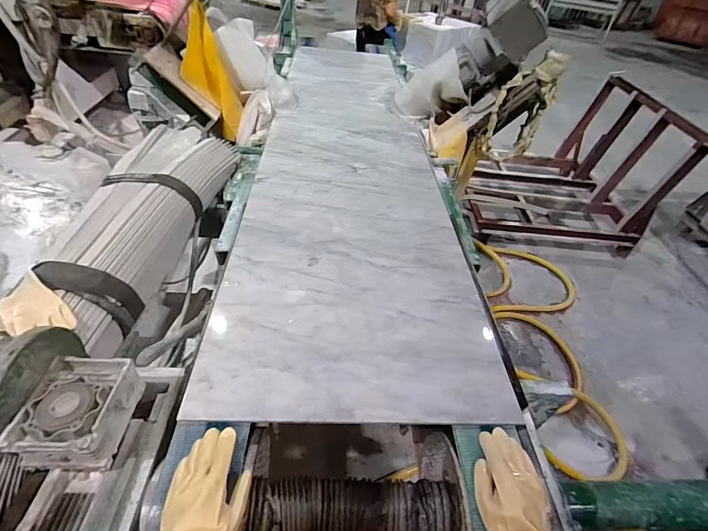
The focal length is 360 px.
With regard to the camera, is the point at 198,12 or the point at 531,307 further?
the point at 531,307

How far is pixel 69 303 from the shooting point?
808 mm

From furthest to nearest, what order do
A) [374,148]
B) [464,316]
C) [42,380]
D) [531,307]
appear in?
[531,307] > [374,148] > [464,316] > [42,380]

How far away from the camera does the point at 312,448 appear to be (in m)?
1.286

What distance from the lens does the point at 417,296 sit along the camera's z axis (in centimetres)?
82.3

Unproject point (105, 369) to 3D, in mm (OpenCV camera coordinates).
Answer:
(-418, 174, 608)

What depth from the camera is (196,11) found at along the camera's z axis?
124.0cm

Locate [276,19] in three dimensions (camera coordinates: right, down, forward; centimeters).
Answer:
(-47.8, -151.2, 223.2)

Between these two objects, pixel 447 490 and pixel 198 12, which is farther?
pixel 198 12

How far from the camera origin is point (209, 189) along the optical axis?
1199 millimetres

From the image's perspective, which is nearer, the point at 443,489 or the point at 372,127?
the point at 443,489

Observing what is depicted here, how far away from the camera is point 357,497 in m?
0.649

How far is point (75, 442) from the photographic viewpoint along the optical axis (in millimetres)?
503

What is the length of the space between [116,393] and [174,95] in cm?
123.2

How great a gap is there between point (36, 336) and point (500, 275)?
203.8 centimetres

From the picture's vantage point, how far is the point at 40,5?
1.897 metres

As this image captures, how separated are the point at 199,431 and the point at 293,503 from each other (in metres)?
0.205

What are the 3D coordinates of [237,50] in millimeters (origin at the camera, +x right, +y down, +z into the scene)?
(-438, -803, 1356)

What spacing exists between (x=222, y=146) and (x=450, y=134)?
878 mm

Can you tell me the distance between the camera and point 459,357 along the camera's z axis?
2.376ft

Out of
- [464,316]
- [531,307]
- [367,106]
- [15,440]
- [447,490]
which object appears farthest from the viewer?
[531,307]

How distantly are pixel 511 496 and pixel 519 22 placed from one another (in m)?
1.275

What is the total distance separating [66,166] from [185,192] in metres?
1.747
